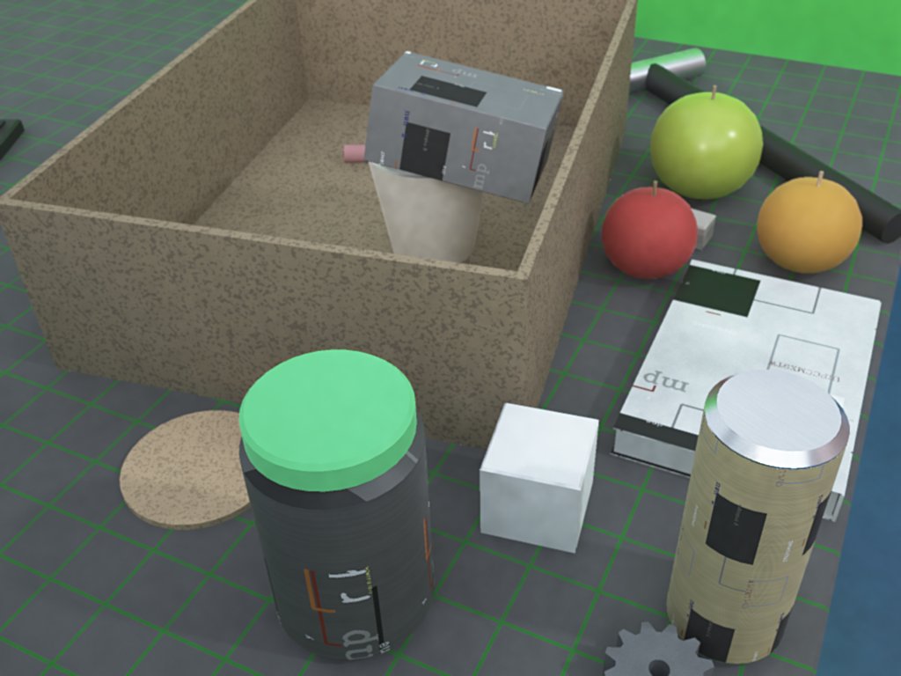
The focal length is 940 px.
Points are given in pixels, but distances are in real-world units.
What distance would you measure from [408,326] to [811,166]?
1.292 feet

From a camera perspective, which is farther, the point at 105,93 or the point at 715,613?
the point at 105,93

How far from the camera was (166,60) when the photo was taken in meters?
0.972

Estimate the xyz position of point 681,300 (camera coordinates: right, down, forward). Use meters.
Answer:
(0.146, -0.024, 0.597)

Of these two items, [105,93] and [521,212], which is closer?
[521,212]

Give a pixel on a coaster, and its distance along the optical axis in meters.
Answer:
(187, 473), 0.516 meters

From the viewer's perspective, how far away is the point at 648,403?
524 mm

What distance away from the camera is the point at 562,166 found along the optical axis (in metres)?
0.533

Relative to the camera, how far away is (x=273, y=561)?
1.300ft

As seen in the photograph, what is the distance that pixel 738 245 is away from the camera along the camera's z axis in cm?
68.0

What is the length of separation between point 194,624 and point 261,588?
3.5 cm

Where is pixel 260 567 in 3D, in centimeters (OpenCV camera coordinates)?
(-9.4, 11.4, 47.0)

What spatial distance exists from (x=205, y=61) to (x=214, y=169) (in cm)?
8.2

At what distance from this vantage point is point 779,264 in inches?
25.36

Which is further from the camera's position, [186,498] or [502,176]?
[502,176]

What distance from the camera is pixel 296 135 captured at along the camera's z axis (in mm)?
826

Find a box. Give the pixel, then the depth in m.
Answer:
(462, 126), 0.557 m

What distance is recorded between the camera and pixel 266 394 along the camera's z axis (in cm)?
38.0

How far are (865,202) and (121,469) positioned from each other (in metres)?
0.531
